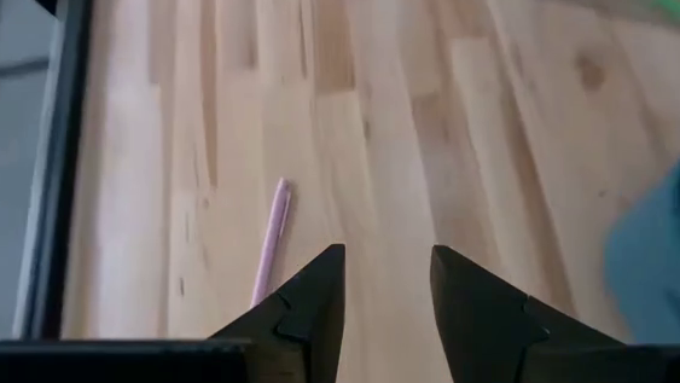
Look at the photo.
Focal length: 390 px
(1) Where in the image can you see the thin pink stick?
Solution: (269, 234)
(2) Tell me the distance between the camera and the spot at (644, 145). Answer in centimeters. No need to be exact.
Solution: 29cm
